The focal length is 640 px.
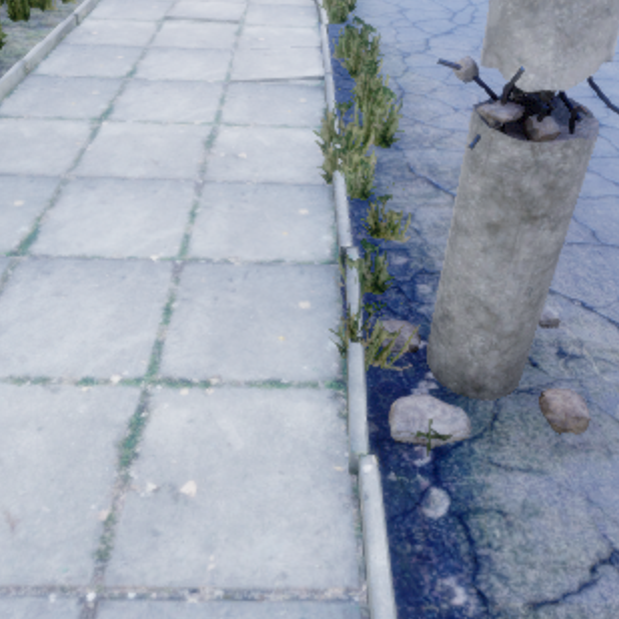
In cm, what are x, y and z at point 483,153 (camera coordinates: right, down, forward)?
(71, -64, 253)

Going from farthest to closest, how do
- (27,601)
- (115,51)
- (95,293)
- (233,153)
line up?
(115,51) > (233,153) > (95,293) > (27,601)

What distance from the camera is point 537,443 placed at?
10.3 feet

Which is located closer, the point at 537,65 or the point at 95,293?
the point at 537,65

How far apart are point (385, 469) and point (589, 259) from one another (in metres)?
2.22

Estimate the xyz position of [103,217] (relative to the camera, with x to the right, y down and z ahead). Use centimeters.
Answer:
(-142, -65, 435)

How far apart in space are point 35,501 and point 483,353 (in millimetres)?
2058

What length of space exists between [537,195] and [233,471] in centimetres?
175

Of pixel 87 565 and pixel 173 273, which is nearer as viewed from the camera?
pixel 87 565

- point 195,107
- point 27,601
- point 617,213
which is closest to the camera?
point 27,601

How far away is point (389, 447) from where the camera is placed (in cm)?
307

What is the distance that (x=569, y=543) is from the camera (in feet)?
9.10

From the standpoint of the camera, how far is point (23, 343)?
3449mm

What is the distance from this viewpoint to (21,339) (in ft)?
11.4

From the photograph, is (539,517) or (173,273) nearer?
(539,517)

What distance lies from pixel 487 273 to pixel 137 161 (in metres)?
3.19

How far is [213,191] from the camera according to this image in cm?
467

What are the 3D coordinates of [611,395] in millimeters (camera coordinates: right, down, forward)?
(1535, 409, 3367)

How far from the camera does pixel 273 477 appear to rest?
9.62ft

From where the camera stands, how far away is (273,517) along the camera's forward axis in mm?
2798

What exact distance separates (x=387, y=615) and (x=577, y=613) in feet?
2.45

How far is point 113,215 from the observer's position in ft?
14.3

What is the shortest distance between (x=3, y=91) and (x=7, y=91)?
87 mm
